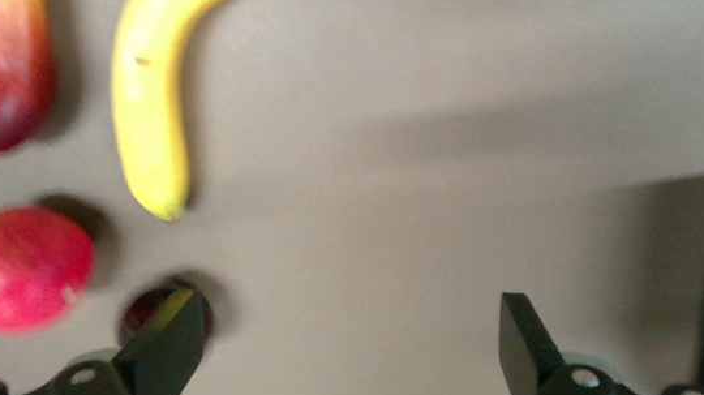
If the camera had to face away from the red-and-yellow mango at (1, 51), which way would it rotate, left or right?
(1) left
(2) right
(2) right
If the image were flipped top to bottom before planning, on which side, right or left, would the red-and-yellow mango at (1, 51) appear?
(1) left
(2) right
(1) left
